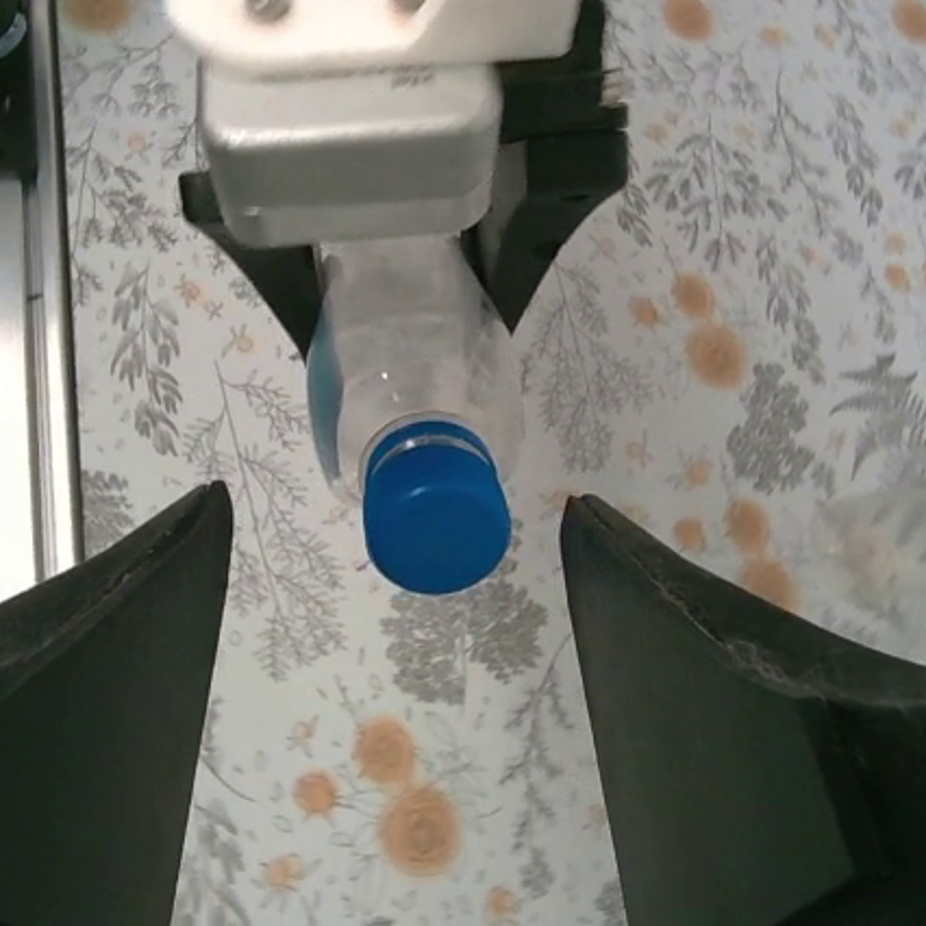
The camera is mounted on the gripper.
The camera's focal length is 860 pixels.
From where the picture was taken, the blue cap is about 6.7 inches away.
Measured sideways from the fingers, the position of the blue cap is 0.3 inches to the right.
